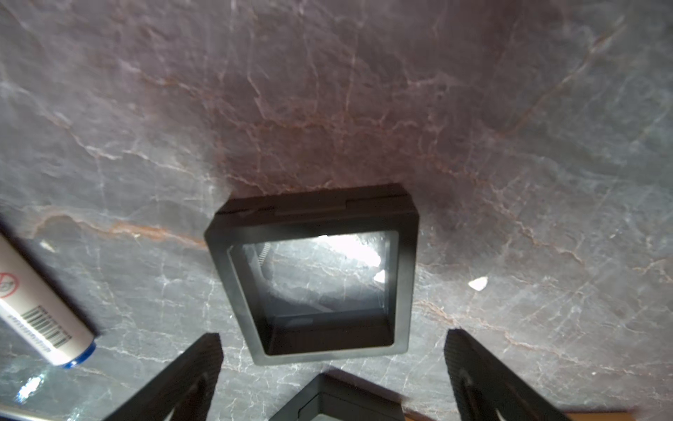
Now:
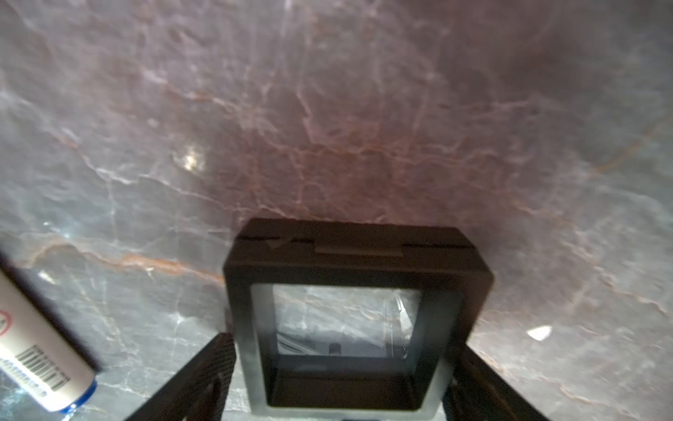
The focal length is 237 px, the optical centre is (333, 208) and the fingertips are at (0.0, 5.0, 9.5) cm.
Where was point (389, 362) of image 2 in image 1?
[367, 312]
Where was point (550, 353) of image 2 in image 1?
[490, 302]
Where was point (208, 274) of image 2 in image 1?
[187, 239]
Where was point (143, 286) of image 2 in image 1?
[132, 251]
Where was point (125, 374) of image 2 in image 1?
[121, 336]
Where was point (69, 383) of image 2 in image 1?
[70, 341]
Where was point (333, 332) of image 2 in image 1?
[300, 289]
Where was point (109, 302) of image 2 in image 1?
[103, 268]
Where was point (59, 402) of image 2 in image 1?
[61, 358]
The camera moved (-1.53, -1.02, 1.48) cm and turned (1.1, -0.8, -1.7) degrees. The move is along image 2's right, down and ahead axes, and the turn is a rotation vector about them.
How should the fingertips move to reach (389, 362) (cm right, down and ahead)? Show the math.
Same point in image 1: (367, 312)
Lens distortion: small
With the camera's turn undone = (367, 312) rotated by (-1.1, 0.8, 1.7) degrees = (367, 319)
Parallax in y = 319 - 362 = -43 px
Pixels from centre = 319 - 208 = 111 px
Depth = (focal length * move down - pixels from centre * move ahead) / parallax = (237 * (-1.02) - 111 * 1.48) / (-43) = (-241.74 - 164.28) / (-43) = -406.02 / (-43) = 9.4 cm
Right of the camera ≈ 2.2 cm
Down from the camera ≈ 5.8 cm
From the fingertips = (right, down, depth) - fingertips = (2.2, 5.8, 9.4) - (0.0, 5.0, 9.5) = (2.2, 0.8, -0.1) cm
If I closed now, would that point be between the fingertips? maybe
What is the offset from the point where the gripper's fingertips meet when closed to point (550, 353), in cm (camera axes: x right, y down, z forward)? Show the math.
Same point in image 1: (490, 302)
Lens distortion: small
With the camera's turn undone = (490, 302) rotated by (-1.1, 0.8, 1.7) degrees = (493, 313)
Parallax in x = 493 - 550 = -57 px
Pixels from centre = 493 - 333 = 160 px
Depth = (focal length * move right - pixels from centre * move ahead) / parallax = (237 * (-1.53) - 160 * 1.48) / (-57) = (-362.61 - 236.8) / (-57) = -599.41 / (-57) = 10.5 cm
Right of the camera ≈ 9.7 cm
Down from the camera ≈ 6.0 cm
From the fingertips = (right, down, depth) - fingertips = (9.7, 6.0, 10.5) - (0.0, 5.0, 9.5) = (9.7, 1.0, 1.0) cm
If I closed now, would that point be between the fingertips? no
